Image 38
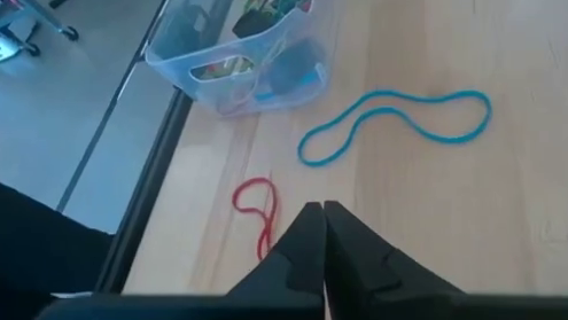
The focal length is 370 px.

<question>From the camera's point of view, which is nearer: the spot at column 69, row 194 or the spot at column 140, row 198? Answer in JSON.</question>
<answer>{"answer": "spot at column 140, row 198"}</answer>
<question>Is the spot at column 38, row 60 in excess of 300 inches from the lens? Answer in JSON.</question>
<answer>{"answer": false}</answer>
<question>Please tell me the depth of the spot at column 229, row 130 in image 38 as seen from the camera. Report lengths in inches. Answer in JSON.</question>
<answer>{"answer_in": 13.2}</answer>
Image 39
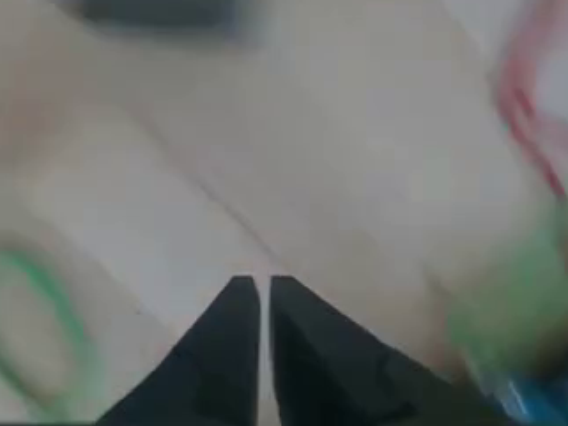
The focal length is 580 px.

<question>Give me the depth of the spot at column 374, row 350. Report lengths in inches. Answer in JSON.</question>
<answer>{"answer_in": 3.0}</answer>
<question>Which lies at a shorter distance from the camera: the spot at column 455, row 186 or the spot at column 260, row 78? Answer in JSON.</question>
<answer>{"answer": "spot at column 260, row 78"}</answer>
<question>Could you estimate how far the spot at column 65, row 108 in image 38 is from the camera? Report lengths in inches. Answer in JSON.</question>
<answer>{"answer_in": 97.9}</answer>
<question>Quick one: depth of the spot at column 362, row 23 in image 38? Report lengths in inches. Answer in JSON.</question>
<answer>{"answer_in": 13.1}</answer>
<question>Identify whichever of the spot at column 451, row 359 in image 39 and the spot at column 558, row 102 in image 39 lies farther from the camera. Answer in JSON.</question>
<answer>{"answer": "spot at column 451, row 359 in image 39"}</answer>
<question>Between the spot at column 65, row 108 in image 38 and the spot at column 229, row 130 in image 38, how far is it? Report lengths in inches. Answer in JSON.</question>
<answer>{"answer_in": 102.0}</answer>
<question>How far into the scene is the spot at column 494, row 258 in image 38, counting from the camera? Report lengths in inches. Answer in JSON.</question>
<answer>{"answer_in": 7.3}</answer>
